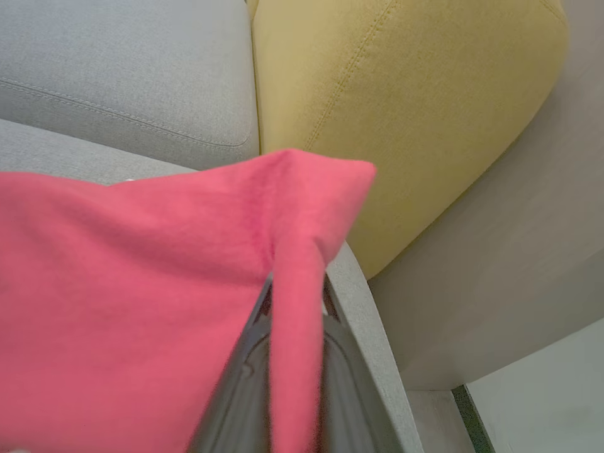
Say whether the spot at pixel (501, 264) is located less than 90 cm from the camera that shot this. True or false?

true

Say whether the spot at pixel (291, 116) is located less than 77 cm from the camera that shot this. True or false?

true

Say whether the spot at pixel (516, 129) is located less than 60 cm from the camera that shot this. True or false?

true

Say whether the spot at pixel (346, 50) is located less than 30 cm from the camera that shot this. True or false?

false

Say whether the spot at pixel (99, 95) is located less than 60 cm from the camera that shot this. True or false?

true

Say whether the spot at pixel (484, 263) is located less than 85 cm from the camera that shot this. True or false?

true

